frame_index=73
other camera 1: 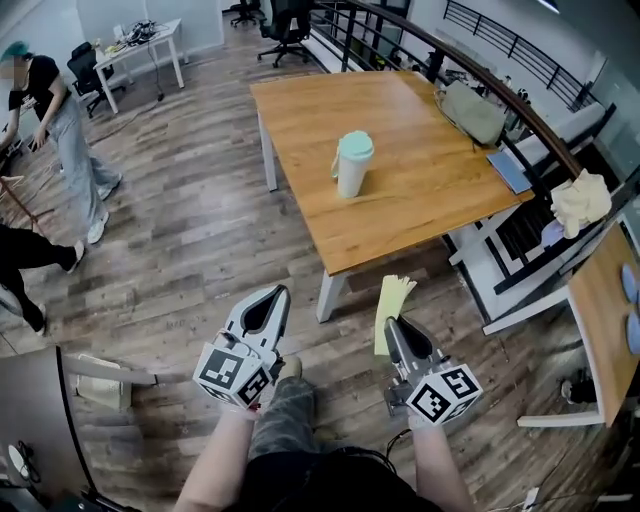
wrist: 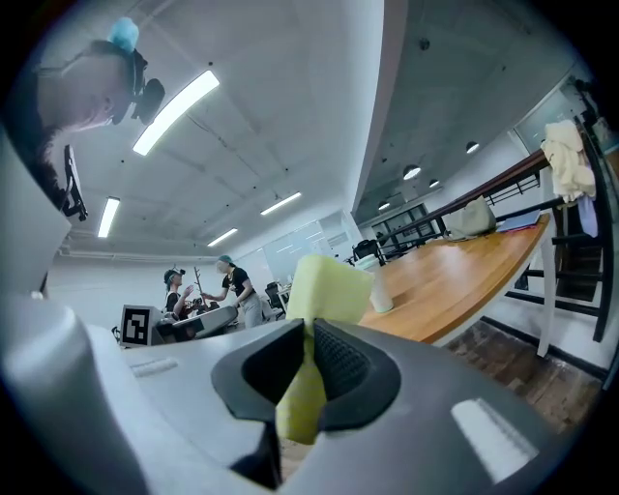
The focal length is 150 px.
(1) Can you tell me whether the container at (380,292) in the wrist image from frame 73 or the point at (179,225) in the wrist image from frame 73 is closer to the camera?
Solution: container at (380,292) in the wrist image from frame 73
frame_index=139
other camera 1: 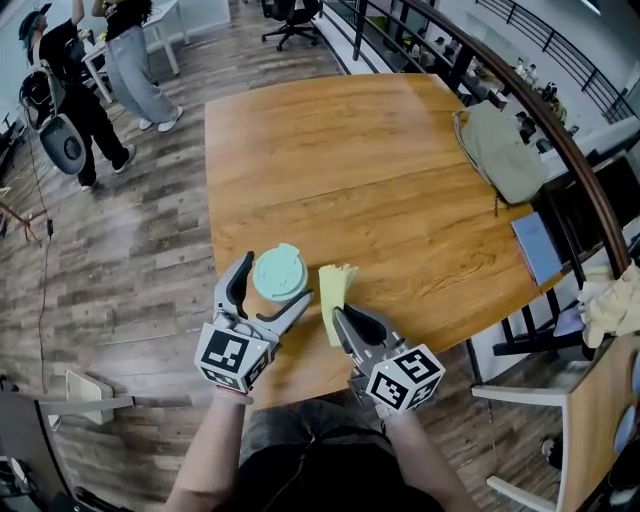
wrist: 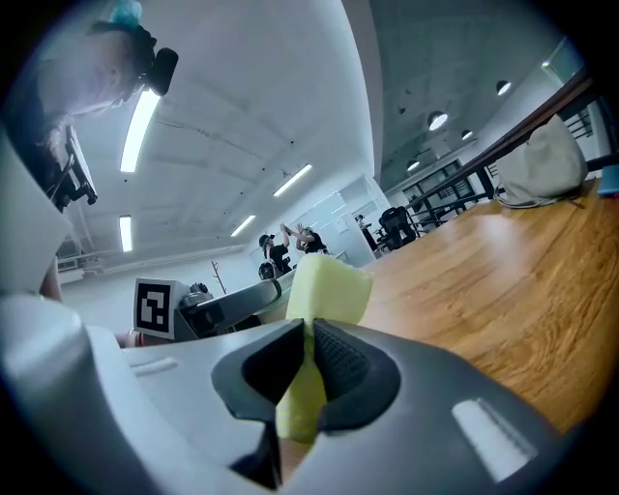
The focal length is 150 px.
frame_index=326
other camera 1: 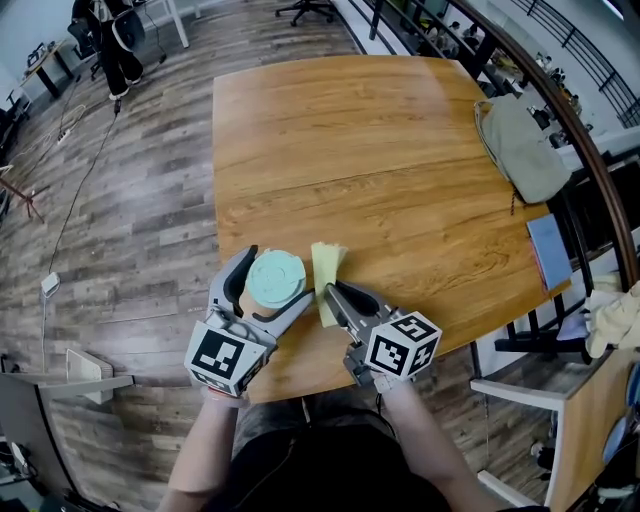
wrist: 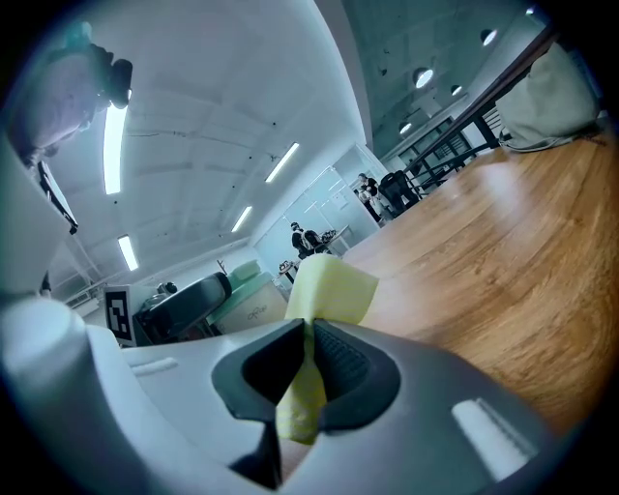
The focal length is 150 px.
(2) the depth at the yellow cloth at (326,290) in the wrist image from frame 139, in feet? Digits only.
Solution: 0.4
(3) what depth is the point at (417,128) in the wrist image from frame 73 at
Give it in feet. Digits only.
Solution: 9.4
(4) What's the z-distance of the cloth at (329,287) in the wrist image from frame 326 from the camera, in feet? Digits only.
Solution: 0.4
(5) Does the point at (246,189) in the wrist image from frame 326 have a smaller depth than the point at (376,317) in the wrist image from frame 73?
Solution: no
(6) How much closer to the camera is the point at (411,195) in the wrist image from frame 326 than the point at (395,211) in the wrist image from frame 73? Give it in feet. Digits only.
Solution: 11.6
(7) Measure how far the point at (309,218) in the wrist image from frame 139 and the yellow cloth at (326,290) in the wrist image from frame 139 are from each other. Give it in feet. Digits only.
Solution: 14.7
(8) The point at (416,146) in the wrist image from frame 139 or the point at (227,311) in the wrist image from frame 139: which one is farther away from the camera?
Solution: point at (416,146) in the wrist image from frame 139
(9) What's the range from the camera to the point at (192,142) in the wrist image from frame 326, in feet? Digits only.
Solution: 6.4
